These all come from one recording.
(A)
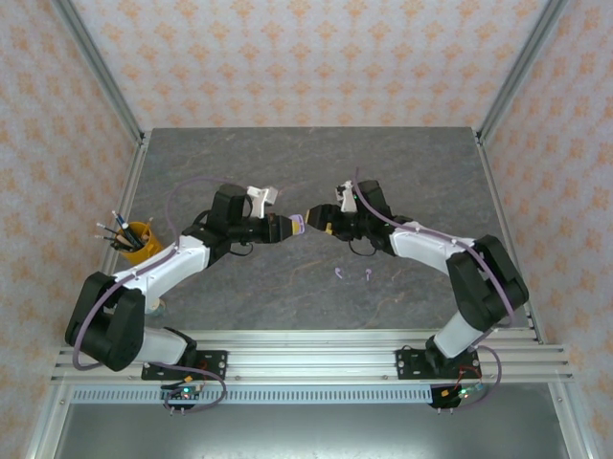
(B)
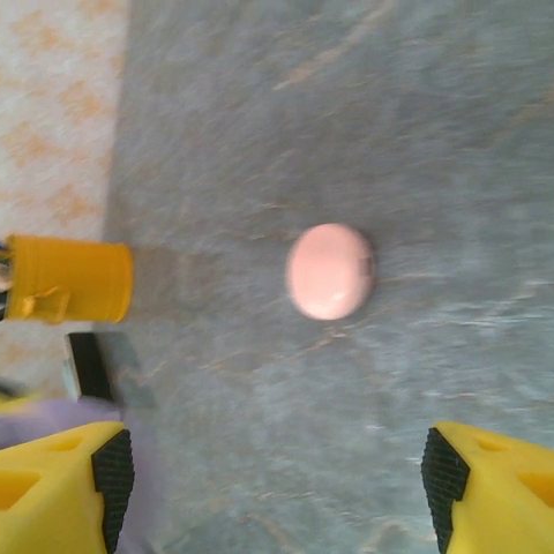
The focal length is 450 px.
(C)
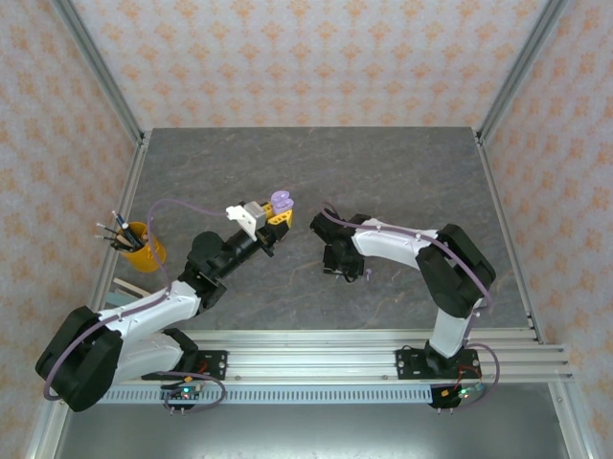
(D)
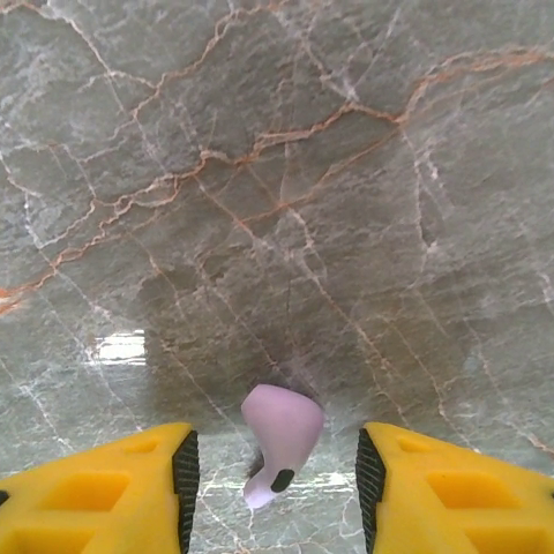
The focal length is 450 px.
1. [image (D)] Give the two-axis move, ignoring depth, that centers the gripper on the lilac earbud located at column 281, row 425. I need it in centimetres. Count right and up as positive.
+0.1, +0.7
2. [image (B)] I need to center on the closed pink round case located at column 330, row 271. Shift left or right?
right
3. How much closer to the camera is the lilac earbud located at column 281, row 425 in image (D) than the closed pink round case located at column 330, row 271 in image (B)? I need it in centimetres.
13.3
